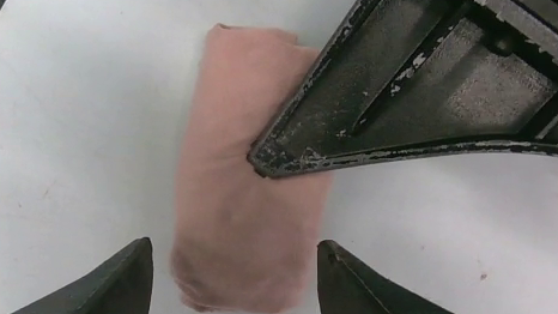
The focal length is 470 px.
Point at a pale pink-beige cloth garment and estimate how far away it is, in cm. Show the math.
Location: (243, 255)
Endpoints: (244, 310), (265, 29)
Span in the image = √((265 − 244)² + (310 − 29)²) = 282 px
Physical span ≈ 9.5 cm
Depth = focal length × physical span / span in the image = 470 × 9.5 / 282 = 15.8 cm
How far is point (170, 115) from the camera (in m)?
0.173
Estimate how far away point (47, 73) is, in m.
0.157
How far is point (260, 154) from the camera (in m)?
0.157
